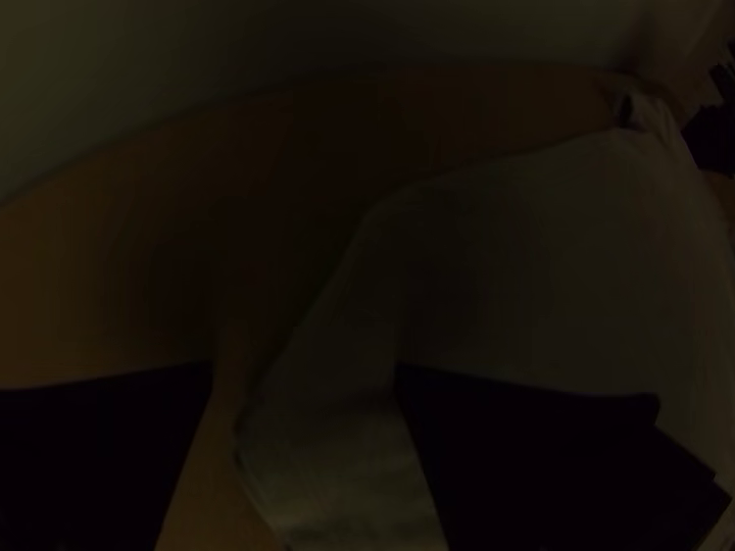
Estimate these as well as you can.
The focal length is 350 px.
distance from camera to the surface at (110, 115): 140 millimeters
distance from camera to the surface at (97, 336): 116 millimeters
distance from camera to the surface at (579, 138): 236 millimeters
distance from camera to the surface at (185, 123): 165 millimeters
distance from camera to the surface at (181, 105): 165 millimeters
